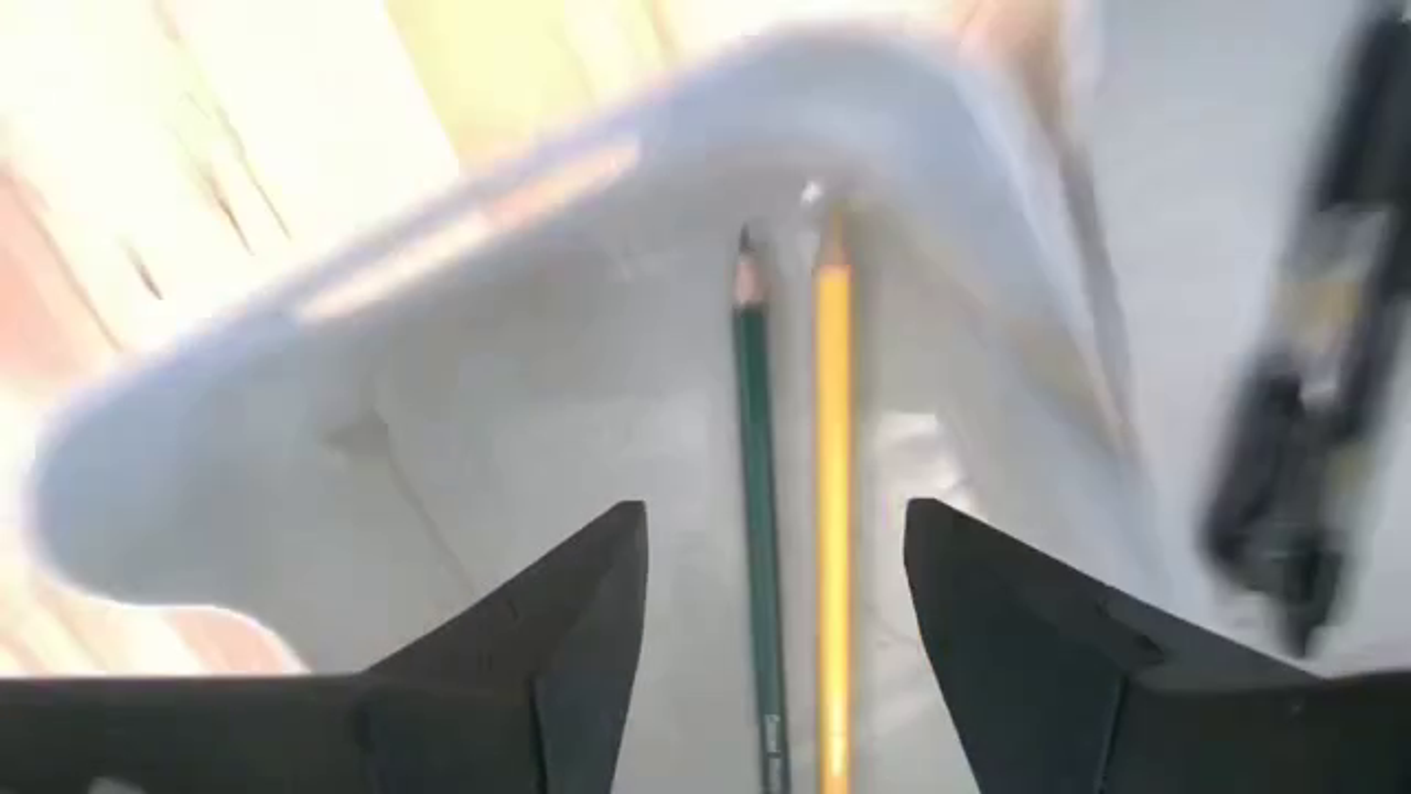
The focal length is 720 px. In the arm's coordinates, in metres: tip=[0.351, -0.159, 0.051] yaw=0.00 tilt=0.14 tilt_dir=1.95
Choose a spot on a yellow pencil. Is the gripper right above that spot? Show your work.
Yellow pencil: at (834, 508)
Going straight down, the gripper lands at: (766, 421)
Offset right in the picture ≈ 0.017 m
Offset up in the picture ≈ -0.021 m
Picture right, in the arm's axes = (cos(yaw), sin(yaw)) = (cos(0.00), sin(0.00)) = (1.000, 0.000)
Picture up, in the arm's axes = (-sin(yaw), cos(yaw)) = (0.000, 1.000)
Move = offset right × picture right + offset up × picture up = 0.017 × (1.000, 0.000) + (-0.021) × (0.000, 1.000) = (0.017, -0.021) m
New position = tip + move = (0.351, -0.159) + (0.017, -0.021) = (0.368, -0.180) m
Length of the move = √(0.017² + (-0.021)²) = 0.027 m
Lined up (within 0.02 m)? 0.027 ≥ 0.02, so no
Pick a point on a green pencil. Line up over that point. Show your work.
Green pencil: at (757, 550)
Going straight down, the gripper lands at: (766, 421)
Offset right in the picture ≈ -0.001 m
Offset up in the picture ≈ -0.033 m
Picture right, in the arm's axes = (cos(yaw), sin(yaw)) = (cos(0.00), sin(0.00)) = (1.000, 0.000)
Picture up, in the arm's axes = (-sin(yaw), cos(yaw)) = (0.000, 1.000)
Move = offset right × picture right + offset up × picture up = -0.001 × (1.000, 0.000) + (-0.033) × (0.000, 1.000) = (-0.001, -0.033) m
New position = tip + move = (0.351, -0.159) + (-0.001, -0.033) = (0.350, -0.192) m
Length of the move = √((-0.001)² + (-0.033)²) = 0.033 m
Lined up before the move (within 0.02 m)? 0.033 ≥ 0.02, so no
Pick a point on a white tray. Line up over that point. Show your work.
White tray: at (442, 287)
Going straight down, the gripper lands at: (766, 421)
Offset right in the picture ≈ -0.075 m
Offset up in the picture ≈ 0.030 m
Picture right, in the arm's axes = (cos(yaw), sin(yaw)) = (cos(0.00), sin(0.00)) = (1.000, 0.000)
Picture up, in the arm's axes = (-sin(yaw), cos(yaw)) = (0.000, 1.000)
Move = offset right × picture right + offset up × picture up = -0.075 × (1.000, 0.000) + 0.030 × (0.000, 1.000) = (-0.075, 0.030) m
New position = tip + move = (0.351, -0.159) + (-0.075, 0.030) = (0.276, -0.129) m
Length of the move = √((-0.075)² + 0.030²) = 0.081 m
Lined up before the move (within 0.02 m)? 0.081 ≥ 0.02, so no
